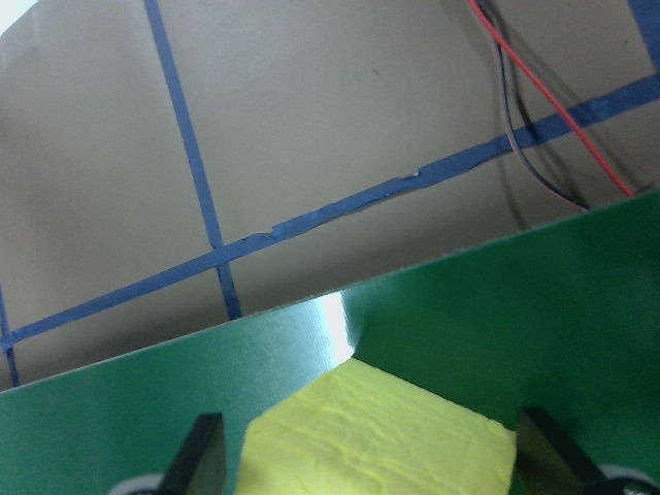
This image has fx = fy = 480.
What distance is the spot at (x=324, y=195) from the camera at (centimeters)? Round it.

26

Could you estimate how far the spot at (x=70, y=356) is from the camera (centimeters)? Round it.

36

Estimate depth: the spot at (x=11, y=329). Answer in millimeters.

397

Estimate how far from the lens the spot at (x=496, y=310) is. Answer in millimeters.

152

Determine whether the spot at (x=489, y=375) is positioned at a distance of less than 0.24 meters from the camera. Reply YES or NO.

YES

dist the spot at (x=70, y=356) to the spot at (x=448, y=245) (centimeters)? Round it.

30

